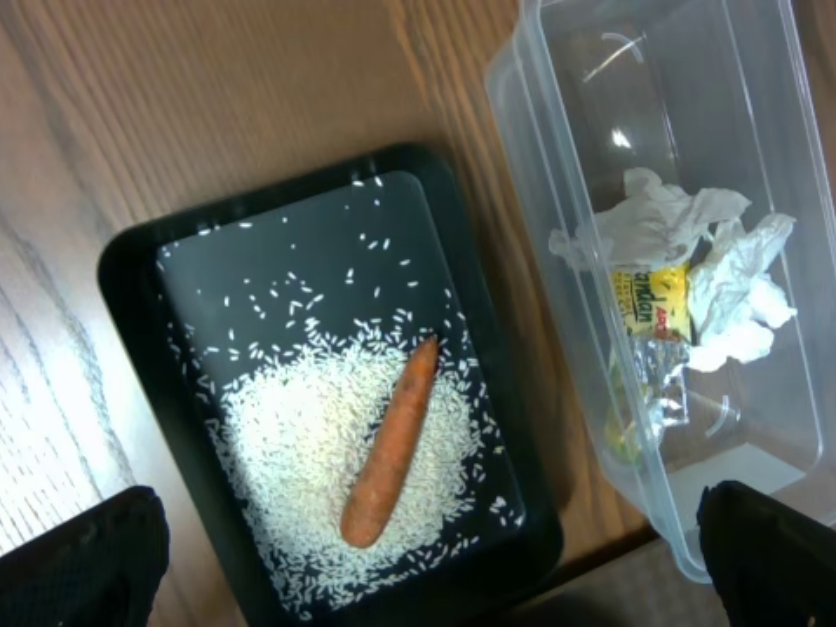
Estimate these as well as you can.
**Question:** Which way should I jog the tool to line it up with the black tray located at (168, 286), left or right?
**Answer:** Left.

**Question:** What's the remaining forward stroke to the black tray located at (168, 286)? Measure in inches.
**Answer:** 8.7 in.

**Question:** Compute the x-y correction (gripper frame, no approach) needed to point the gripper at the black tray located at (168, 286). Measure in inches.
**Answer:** 5.8 in left and 2.1 in down.

